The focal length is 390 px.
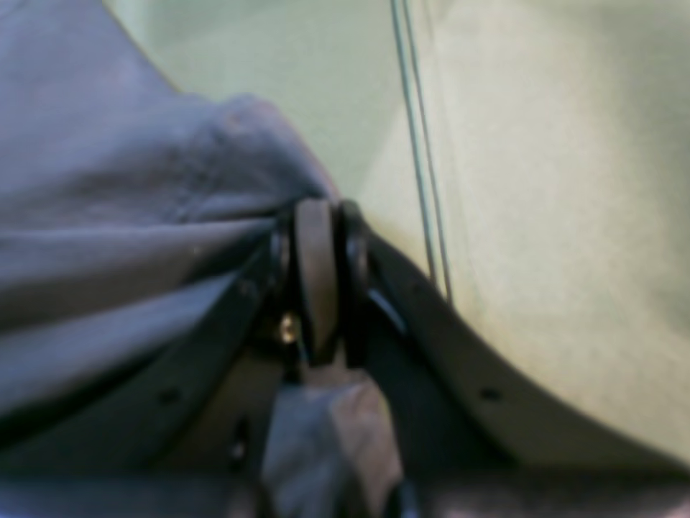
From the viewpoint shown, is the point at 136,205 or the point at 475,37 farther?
the point at 475,37

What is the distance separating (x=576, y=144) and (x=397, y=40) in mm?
97

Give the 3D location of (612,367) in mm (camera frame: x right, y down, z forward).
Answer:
(98, 40, 147)

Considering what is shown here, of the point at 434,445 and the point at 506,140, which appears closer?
the point at 434,445

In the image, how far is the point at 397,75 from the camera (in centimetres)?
18.8

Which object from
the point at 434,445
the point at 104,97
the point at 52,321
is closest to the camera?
the point at 434,445

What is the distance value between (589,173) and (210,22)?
0.192 metres

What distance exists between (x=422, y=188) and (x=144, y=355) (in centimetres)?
12.5

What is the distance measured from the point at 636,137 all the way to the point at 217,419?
0.204 metres

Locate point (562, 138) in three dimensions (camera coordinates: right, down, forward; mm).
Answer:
(97, -54, 178)

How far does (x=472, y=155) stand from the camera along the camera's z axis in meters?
0.175

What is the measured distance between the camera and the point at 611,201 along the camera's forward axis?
0.551 ft

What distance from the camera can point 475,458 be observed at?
0.178ft

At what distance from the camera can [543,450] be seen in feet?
0.159

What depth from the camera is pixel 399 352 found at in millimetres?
77

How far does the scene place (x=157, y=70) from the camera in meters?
0.182

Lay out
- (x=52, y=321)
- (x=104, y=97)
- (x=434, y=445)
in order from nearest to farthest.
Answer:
(x=434, y=445) < (x=52, y=321) < (x=104, y=97)

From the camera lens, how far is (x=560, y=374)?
14.5 centimetres

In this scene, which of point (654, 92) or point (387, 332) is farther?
point (654, 92)

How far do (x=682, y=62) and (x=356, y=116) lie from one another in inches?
6.00

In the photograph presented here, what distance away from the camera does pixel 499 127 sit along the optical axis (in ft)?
0.589

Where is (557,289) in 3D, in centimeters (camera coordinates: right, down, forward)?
(8.3, 1.2, 15.6)
